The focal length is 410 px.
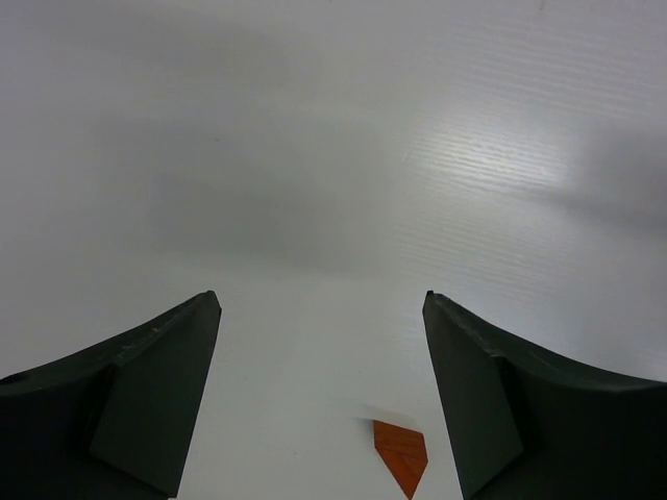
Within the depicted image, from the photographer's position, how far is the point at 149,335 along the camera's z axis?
100mm

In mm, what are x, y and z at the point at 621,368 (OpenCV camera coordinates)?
(207, 86, 295)

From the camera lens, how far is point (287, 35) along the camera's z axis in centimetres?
24.5

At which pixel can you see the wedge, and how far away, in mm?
(401, 455), 298 mm

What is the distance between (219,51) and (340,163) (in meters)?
0.101

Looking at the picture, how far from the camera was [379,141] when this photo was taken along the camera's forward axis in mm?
259

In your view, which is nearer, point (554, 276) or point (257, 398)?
point (554, 276)

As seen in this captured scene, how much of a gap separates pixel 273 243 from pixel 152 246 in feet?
0.290

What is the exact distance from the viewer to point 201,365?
132 mm

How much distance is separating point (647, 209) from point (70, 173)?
15.20 inches

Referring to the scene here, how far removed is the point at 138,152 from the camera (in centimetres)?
27.2

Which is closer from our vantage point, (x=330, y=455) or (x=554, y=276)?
(x=554, y=276)

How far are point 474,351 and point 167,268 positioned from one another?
0.834 ft

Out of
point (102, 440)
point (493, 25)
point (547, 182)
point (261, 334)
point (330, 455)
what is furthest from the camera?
point (330, 455)

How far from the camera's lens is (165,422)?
0.342 ft

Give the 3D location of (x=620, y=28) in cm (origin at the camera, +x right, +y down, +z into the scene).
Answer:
(16.2, -12.7, 23.1)

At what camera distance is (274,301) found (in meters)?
0.298

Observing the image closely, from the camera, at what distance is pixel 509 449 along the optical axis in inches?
3.04
